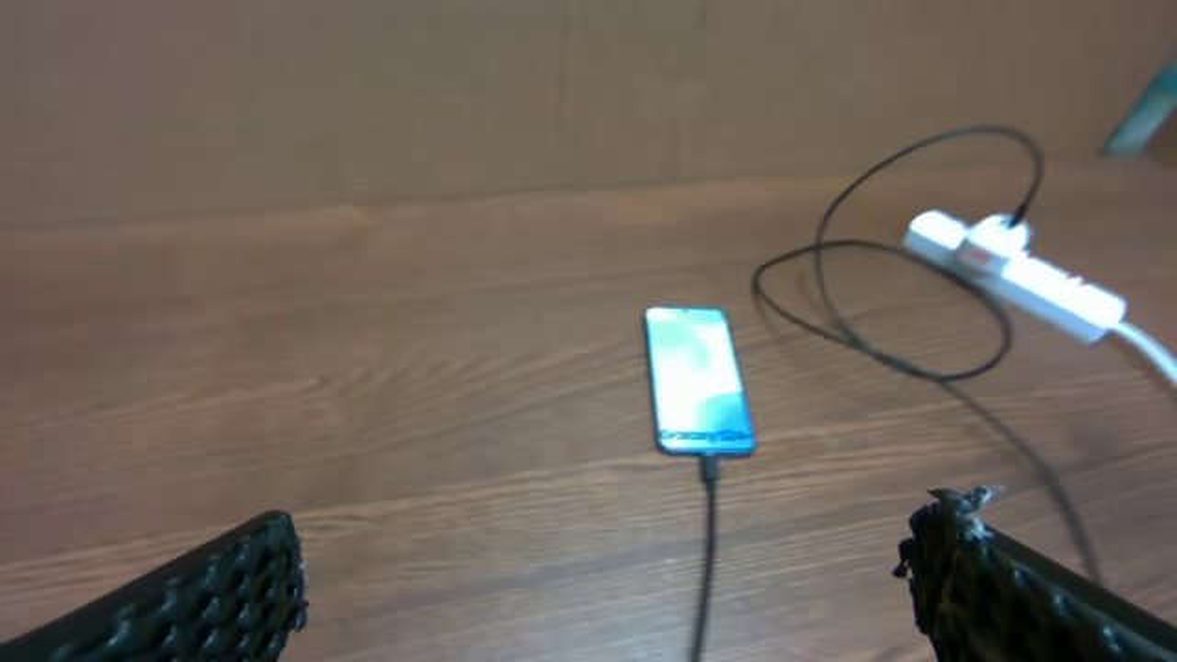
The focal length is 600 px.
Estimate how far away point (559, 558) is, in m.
0.390
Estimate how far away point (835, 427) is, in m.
0.482
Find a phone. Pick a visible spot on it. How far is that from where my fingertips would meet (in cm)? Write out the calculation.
Where the fingertips would meet: at (583, 543), depth ≈ 9.5 cm
Phone: at (696, 385), depth ≈ 49.4 cm
Ahead = object depth - fingertip depth = 49.4 - 9.5 = 39.9 cm
Right of the fingertips ≈ 8.9 cm
Down from the fingertips ≈ 1.0 cm
Total distance = sqrt(ahead^2 + right^2 + down^2) = sqrt(39.9^2 + 8.9^2 + 1.0^2) = 40.9 cm
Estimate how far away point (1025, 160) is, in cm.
84.8
